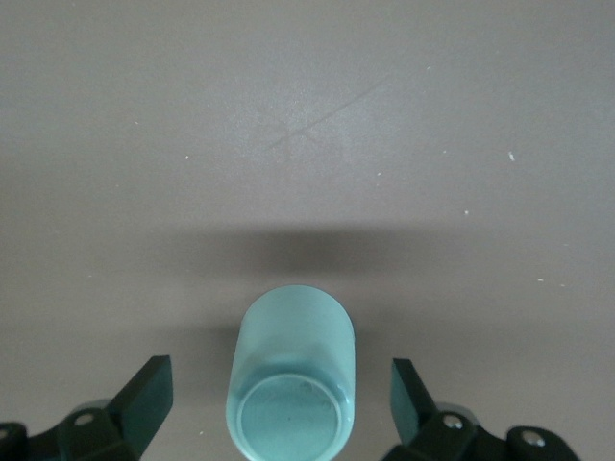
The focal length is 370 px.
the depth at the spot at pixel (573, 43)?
around 213mm
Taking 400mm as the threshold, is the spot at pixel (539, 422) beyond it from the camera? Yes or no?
no
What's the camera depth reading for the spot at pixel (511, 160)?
around 222mm
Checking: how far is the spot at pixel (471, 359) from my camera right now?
around 238mm
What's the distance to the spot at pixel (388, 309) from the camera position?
around 235mm
